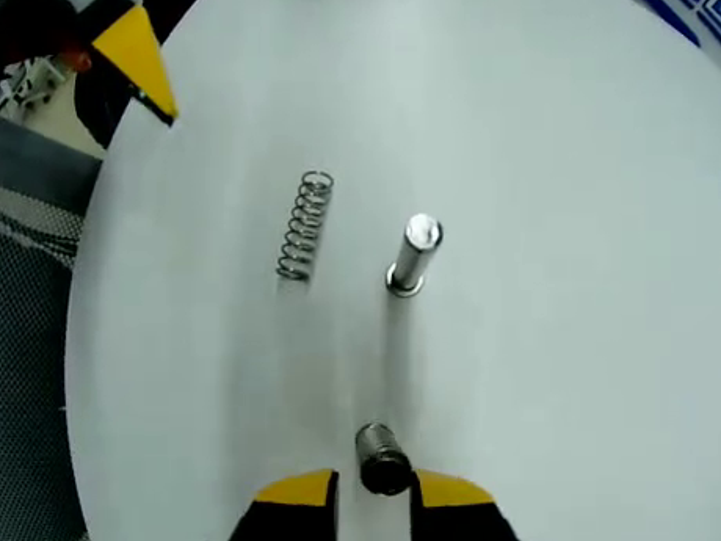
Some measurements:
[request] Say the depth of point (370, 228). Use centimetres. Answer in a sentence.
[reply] Relative to the camera, point (370, 228) sits at a depth of 15.8 centimetres.
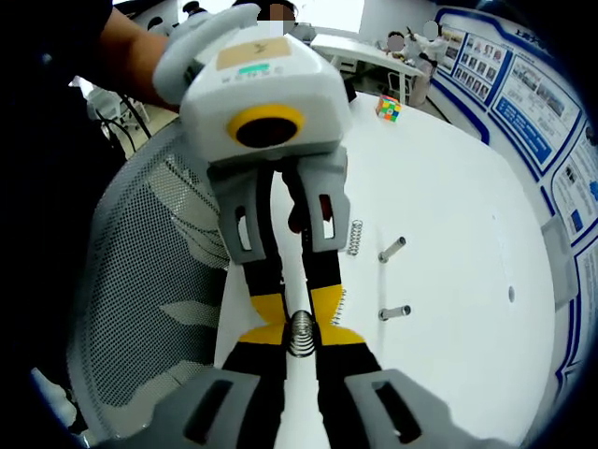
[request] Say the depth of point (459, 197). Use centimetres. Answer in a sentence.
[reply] Relative to the camera, point (459, 197) sits at a depth of 34.7 centimetres.
